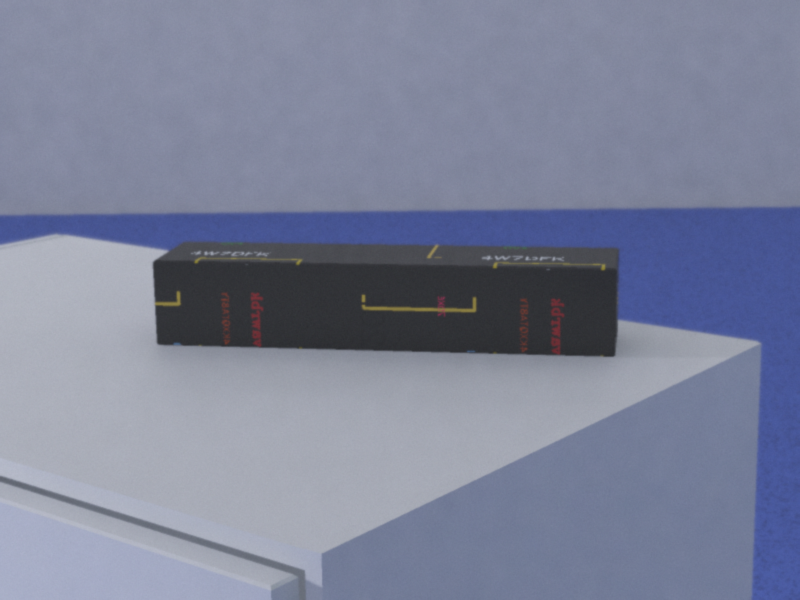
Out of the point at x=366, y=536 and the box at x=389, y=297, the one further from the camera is the box at x=389, y=297.
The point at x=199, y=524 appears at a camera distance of 18.9 inches.
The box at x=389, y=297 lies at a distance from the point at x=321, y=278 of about 1.2 inches.
